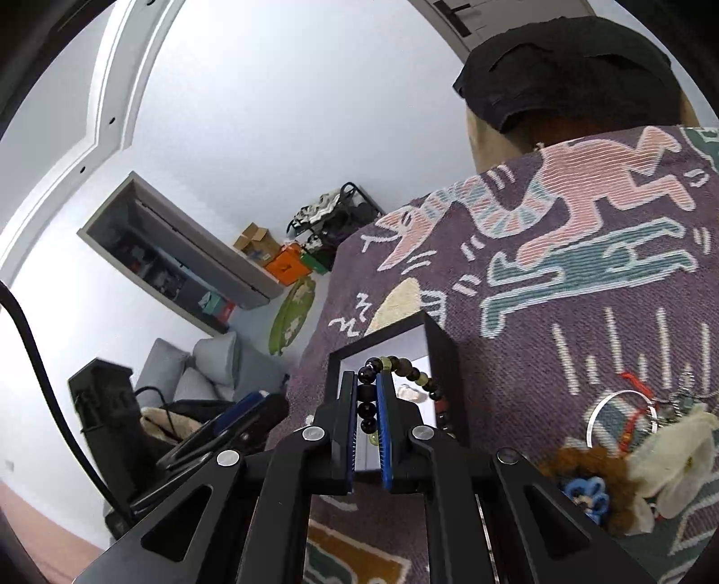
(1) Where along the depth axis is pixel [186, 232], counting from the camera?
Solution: about 2164 millimeters
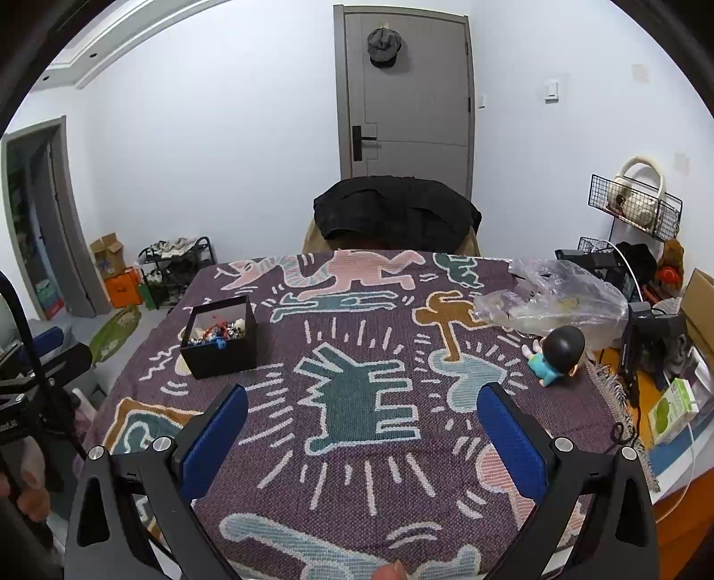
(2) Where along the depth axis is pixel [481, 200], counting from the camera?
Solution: about 1549 millimeters
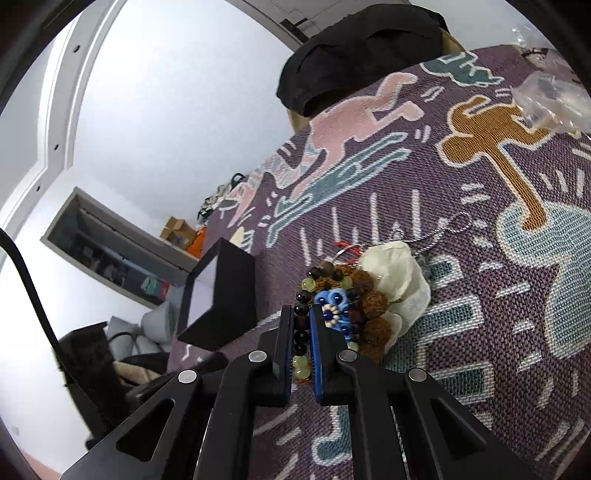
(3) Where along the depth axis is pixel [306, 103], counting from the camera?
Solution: about 451 millimeters
